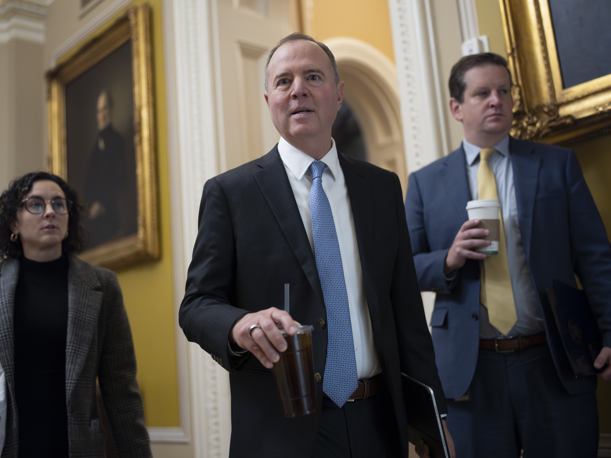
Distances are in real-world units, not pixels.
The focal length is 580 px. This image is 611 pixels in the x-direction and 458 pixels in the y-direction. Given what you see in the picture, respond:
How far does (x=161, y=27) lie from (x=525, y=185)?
3789 mm

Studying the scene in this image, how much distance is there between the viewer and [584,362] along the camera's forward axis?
2.03 metres

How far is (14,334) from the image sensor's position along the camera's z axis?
2.38 metres

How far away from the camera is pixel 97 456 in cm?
238

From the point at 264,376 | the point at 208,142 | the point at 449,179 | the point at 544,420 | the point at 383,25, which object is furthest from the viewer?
the point at 383,25

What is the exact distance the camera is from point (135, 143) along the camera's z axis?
5.05 metres

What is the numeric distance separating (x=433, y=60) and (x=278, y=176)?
1.84 m

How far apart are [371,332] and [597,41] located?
1799 mm

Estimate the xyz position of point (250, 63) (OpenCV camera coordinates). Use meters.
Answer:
(-0.45, -1.37, 4.82)

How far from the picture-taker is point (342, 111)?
735 centimetres

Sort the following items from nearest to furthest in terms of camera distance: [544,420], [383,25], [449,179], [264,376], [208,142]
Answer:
[264,376] < [544,420] < [449,179] < [208,142] < [383,25]

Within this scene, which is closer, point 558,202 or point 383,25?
point 558,202

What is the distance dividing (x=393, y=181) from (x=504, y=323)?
0.71 meters

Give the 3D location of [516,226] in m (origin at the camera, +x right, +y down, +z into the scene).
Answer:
(0.81, -0.01, 2.23)

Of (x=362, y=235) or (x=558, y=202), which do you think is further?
(x=558, y=202)

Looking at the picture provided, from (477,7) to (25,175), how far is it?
2382 millimetres

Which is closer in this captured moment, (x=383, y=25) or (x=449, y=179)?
(x=449, y=179)

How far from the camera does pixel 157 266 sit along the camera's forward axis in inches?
190

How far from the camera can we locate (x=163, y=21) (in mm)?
4941

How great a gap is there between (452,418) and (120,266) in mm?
3717

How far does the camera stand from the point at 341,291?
5.13 feet

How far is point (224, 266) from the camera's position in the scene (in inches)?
60.6

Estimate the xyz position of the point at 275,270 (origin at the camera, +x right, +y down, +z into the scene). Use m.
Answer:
(-0.08, 0.11, 1.55)
